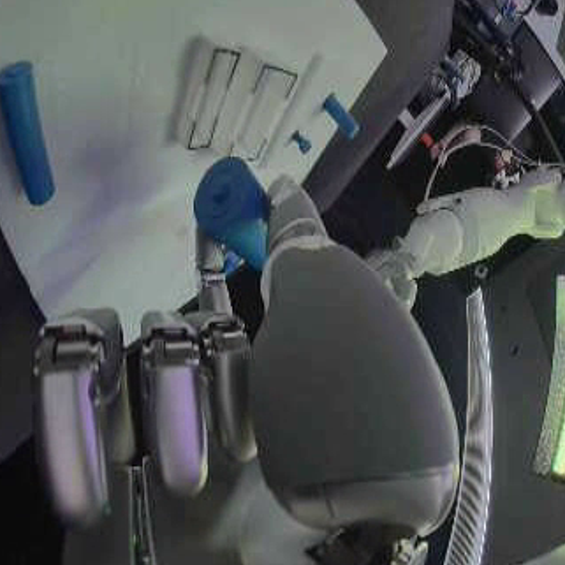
<question>Which has the larger distance to the camera, the surface at 183,222 or the surface at 58,252?</question>
<answer>The surface at 183,222.</answer>
<question>the camera and the surface at 470,215 more than 20 cm apart?</question>
<answer>Yes.</answer>
<question>Please compute the straight-line distance between the surface at 312,124 and the surface at 456,206. (Unit: centimetres)</question>
<answer>30.5 cm.</answer>
